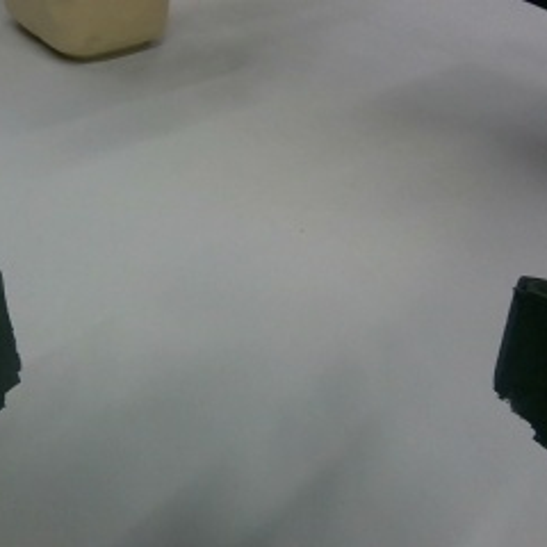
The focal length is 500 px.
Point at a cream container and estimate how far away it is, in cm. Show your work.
Position in the image: (90, 26)
Opposite edges: (21, 29), (165, 29)
Size in pixels = 165 − 21 = 144 px
Real size ≈ 8.6 cm
Depth = focal length × real size / size in pixels = 500 × 8.6 / 144 = 29.9 cm
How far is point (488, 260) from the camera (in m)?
0.227
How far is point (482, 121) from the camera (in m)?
0.316
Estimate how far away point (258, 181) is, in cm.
24.1
